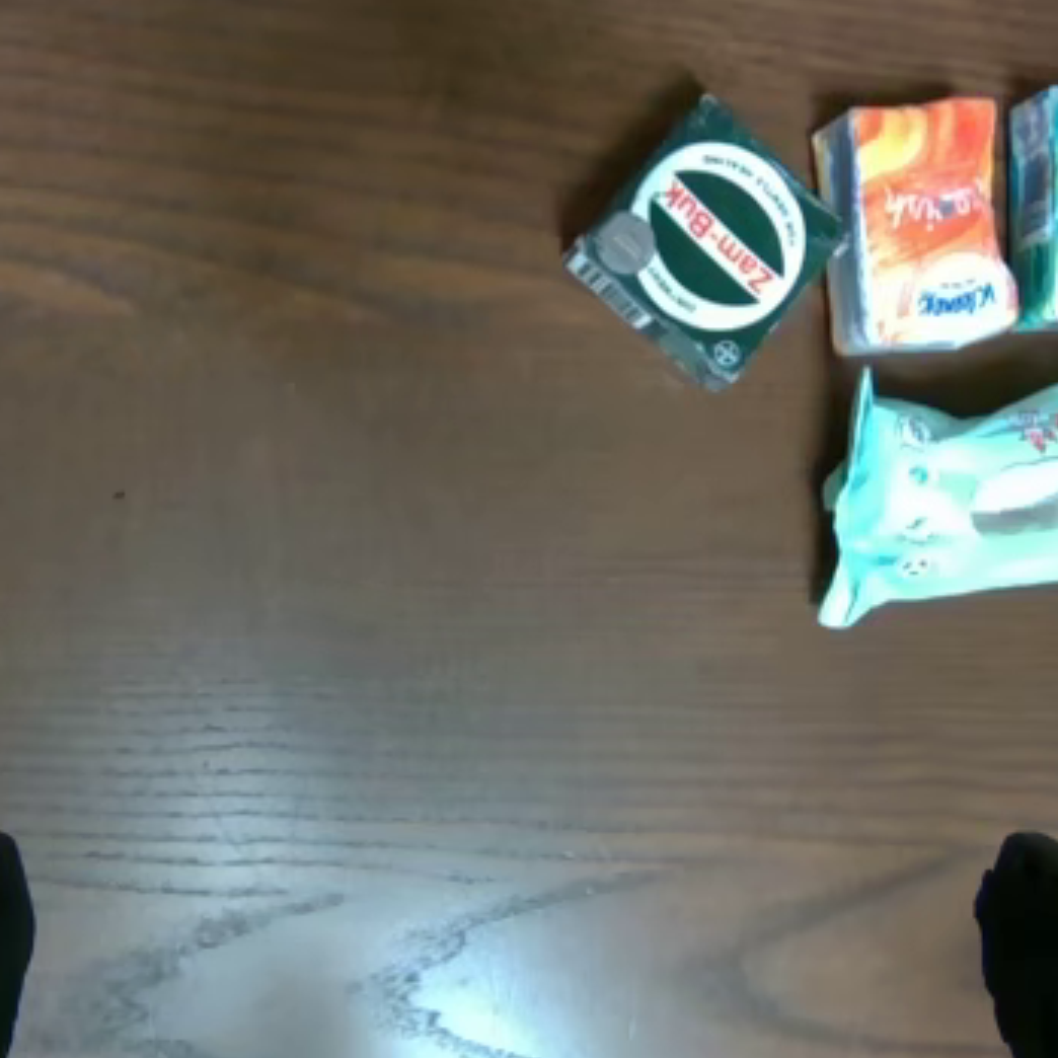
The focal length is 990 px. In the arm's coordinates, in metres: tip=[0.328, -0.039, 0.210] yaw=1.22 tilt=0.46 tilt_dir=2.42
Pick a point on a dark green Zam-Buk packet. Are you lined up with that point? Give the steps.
Dark green Zam-Buk packet: pixel (715, 238)
Spot straight below the gripper: (369, 631)
Offset right in the picture ≈ 0.102 m
Offset up in the picture ≈ 0.121 m
Picture right, in the arm's axes = (cos(yaw), sin(yaw)) = (cos(1.22), sin(1.22)) = (0.344, 0.939)
Picture up, in the arm's axes = (-sin(yaw), cos(yaw)) = (-0.939, 0.344)
Move = offset right · picture right + offset up · picture up = 0.102 · (0.344, 0.939) + 0.121 · (-0.939, 0.344) = (-0.079, 0.137) m
Goal = tip + move = (0.328, -0.039) + (-0.079, 0.137) = (0.249, 0.098) m
Distance to move = √((-0.079)² + 0.137²) = 0.158 m
Lined up (within 0.02 m)? 0.158 ≥ 0.02, so no
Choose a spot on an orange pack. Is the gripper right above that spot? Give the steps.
Orange pack: pixel (904, 159)
Spot straight below the gripper: (369, 631)
Offset right in the picture ≈ 0.159 m
Offset up in the picture ≈ 0.147 m
Picture right, in the arm's axes = (cos(yaw), sin(yaw)) = (cos(1.22), sin(1.22)) = (0.344, 0.939)
Picture up, in the arm's axes = (-sin(yaw), cos(yaw)) = (-0.939, 0.344)
Move = offset right · picture right + offset up · picture up = 0.159 · (0.344, 0.939) + 0.147 · (-0.939, 0.344) = (-0.083, 0.200) m
Goal = tip + move = (0.328, -0.039) + (-0.083, 0.200) = (0.245, 0.161) m
Distance to move = √((-0.083)² + 0.200²) = 0.217 m
Lined up (within 0.02 m)? 0.217 ≥ 0.02, so no
